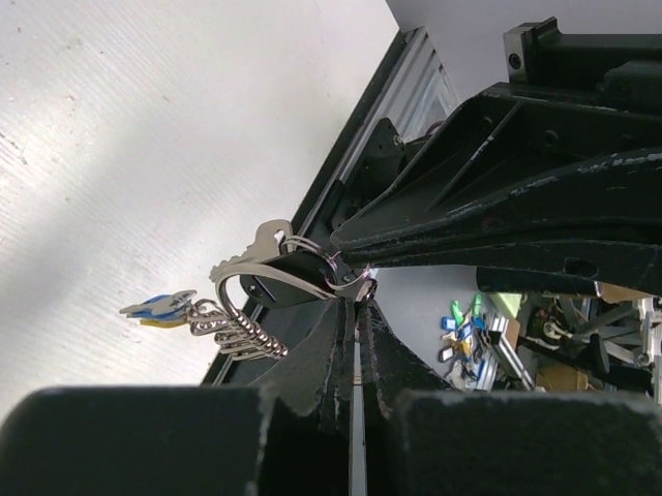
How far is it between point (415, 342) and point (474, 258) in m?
0.538

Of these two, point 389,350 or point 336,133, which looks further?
point 336,133

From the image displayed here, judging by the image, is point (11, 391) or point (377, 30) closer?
point (11, 391)

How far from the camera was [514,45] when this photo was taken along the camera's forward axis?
6.10 inches

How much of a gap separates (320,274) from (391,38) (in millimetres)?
564

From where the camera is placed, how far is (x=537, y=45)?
0.153m

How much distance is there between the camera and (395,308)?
0.627 m

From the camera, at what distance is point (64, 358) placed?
32.0 centimetres

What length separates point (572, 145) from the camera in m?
0.139

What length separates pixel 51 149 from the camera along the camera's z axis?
1.046 feet

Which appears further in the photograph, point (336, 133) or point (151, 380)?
point (336, 133)

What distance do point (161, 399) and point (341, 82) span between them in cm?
55.9

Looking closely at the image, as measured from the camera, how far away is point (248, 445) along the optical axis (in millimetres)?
32

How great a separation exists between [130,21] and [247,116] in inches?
4.82

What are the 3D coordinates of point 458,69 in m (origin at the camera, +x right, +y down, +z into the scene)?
(0.213, -0.296, 0.731)

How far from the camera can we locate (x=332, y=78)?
53.9cm

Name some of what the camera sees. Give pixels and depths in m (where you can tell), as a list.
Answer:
- tags (162, 306)
- keyring (247, 277)
- black-tagged key (280, 287): 0.184 m

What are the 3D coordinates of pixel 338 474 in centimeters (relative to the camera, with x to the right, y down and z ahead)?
(0.1, 3.2, 6.2)
